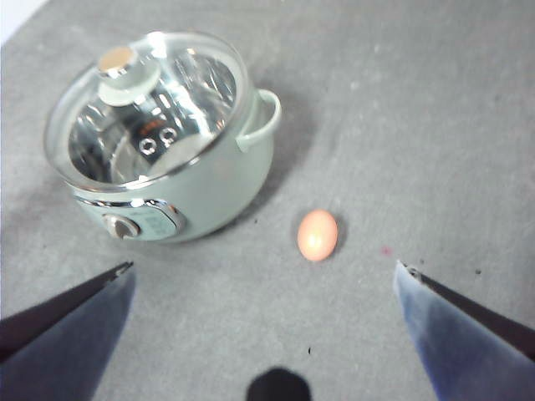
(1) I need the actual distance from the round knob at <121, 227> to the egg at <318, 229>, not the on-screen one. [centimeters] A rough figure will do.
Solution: approx. 21 cm
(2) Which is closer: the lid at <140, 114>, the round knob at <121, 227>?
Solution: the round knob
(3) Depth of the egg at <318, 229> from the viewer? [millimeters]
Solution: approx. 402 mm
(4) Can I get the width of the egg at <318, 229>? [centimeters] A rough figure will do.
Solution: approx. 4 cm
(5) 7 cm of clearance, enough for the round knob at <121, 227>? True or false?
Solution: true
